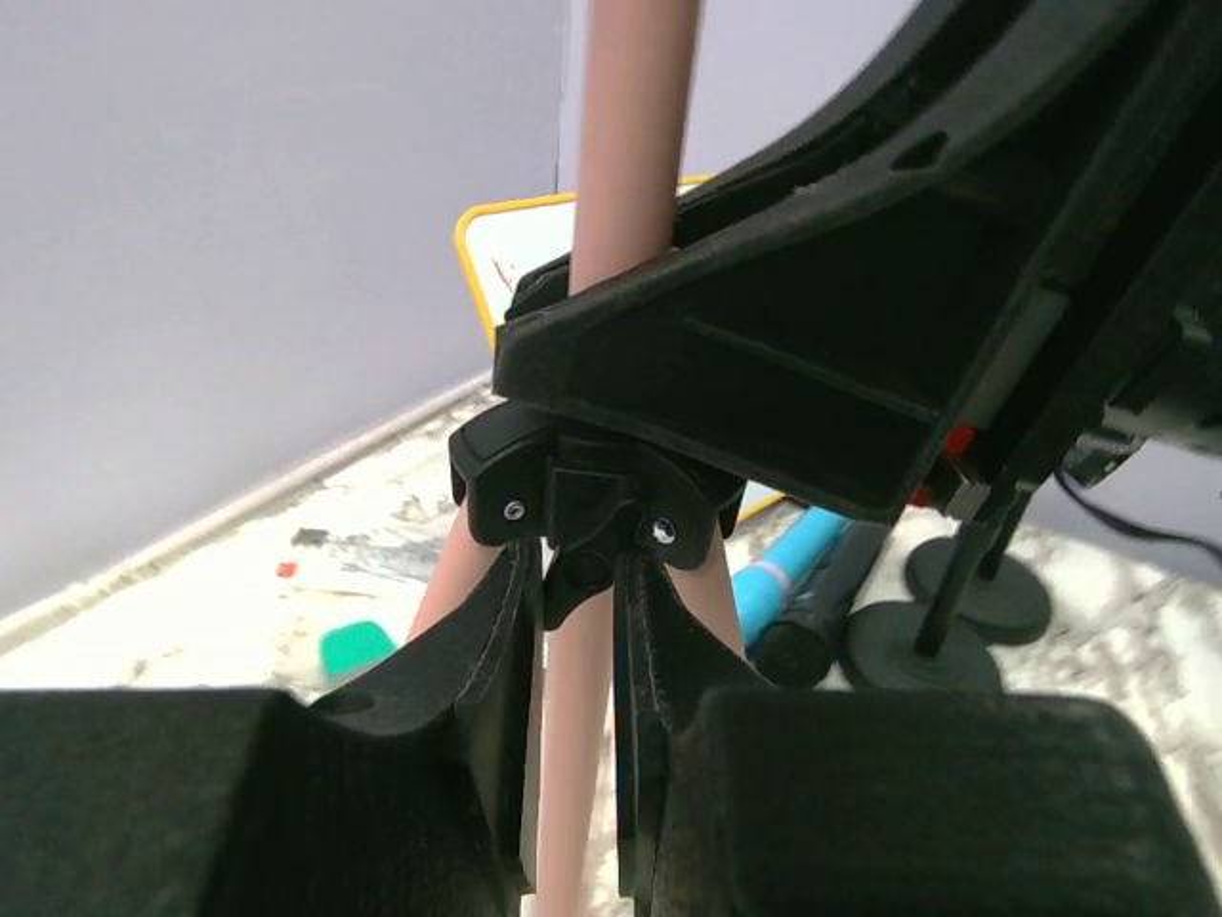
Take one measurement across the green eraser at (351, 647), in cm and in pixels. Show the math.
Real size ≈ 4.1 cm
Edge pixels: (320, 664), (382, 631)
Apparent size = √((382 - 320)² + (664 - 631)²) = 70 px
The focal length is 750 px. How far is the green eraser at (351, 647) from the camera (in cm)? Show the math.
Depth = focal length · real size / apparent size = 750 · 4.1 / 70 = 43.9 cm
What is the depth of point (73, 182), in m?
0.43
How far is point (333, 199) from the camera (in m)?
0.59
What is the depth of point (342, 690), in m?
0.07
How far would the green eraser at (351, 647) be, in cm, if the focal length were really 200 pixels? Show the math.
Depth = focal length · real size / apparent size = 200 · 4.1 / 70 = 11.7 cm
